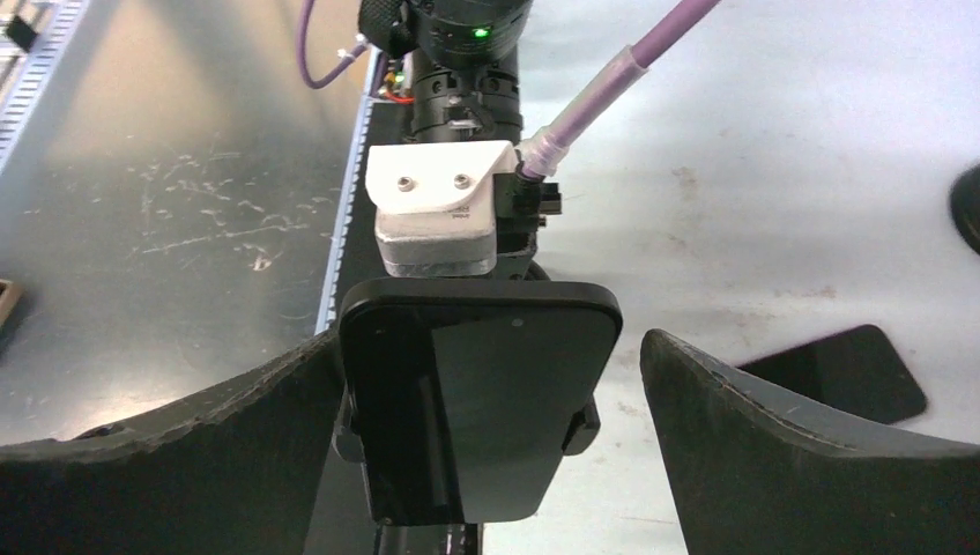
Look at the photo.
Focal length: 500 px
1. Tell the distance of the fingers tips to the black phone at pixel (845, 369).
0.341 m, roughly.
